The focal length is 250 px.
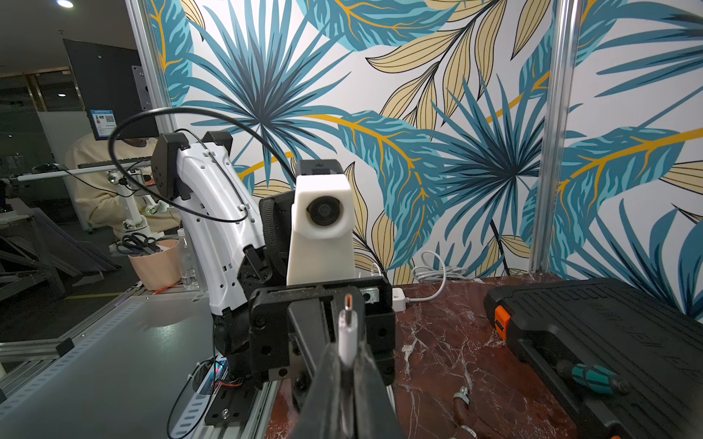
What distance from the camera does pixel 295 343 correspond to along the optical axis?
146 mm

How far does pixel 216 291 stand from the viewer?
0.41 meters

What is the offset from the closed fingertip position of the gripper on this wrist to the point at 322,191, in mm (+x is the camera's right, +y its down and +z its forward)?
(-13, -63, 36)

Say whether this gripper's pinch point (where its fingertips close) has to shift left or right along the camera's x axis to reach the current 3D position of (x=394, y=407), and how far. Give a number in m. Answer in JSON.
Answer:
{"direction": "right", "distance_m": 0.078}

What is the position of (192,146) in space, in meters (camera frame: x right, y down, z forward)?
(-0.217, -0.091, 0.349)

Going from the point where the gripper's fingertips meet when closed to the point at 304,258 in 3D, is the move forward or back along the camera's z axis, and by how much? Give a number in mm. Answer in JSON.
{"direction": "forward", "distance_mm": 68}

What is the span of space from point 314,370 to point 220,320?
0.36 meters

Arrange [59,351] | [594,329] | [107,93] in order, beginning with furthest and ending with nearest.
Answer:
[107,93], [59,351], [594,329]

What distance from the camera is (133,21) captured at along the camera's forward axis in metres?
0.57

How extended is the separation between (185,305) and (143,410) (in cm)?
31.1

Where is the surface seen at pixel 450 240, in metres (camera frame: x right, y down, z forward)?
(0.318, 0.070, 0.746)

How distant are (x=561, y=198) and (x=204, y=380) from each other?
933mm

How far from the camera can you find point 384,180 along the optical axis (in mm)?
695

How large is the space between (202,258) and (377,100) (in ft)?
1.70

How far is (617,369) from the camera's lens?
0.34 m

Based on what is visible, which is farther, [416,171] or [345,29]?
[416,171]

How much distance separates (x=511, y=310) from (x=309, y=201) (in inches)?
19.70

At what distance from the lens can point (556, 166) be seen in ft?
2.16

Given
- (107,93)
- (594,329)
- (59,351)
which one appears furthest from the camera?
(107,93)

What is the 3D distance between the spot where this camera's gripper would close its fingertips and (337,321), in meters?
0.05

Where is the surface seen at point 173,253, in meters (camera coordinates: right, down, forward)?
(-0.560, 0.113, 0.800)

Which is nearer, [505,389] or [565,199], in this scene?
[505,389]

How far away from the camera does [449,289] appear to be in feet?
2.20

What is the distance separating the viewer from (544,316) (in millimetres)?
438

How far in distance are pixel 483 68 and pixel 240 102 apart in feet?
2.04

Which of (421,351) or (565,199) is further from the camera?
(565,199)

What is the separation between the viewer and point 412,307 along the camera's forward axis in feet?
2.04
